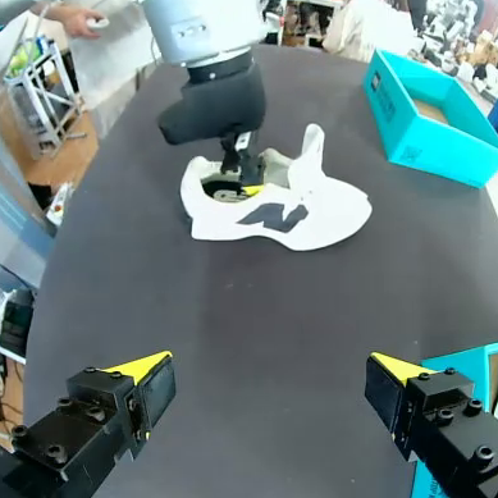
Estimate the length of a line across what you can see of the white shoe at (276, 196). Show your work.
Actual size ≈ 21.8 cm
Endpoints: (193, 221), (335, 180)
Size in the image = √((335 - 193)² + (221 - 180)²) = 148 px
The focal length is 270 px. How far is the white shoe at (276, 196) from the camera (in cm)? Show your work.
Depth = focal length · actual size / size in the image = 270 · 21.8 / 148 = 39.8 cm
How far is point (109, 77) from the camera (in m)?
0.640
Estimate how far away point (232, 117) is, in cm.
22.3
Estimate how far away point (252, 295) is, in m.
0.379
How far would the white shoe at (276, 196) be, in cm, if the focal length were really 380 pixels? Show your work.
Depth = focal length · actual size / size in the image = 380 · 21.8 / 148 = 56.0 cm
